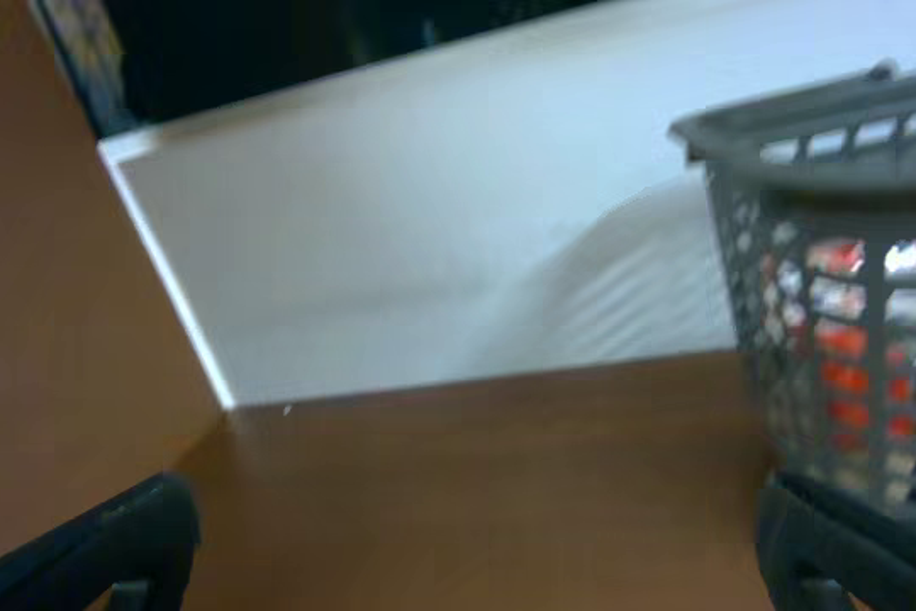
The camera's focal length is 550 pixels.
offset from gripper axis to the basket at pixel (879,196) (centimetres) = right: 14.4; up: 2.0
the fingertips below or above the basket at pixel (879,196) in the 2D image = below
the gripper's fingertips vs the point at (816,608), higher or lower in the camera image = higher
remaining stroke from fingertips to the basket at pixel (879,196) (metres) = 0.129
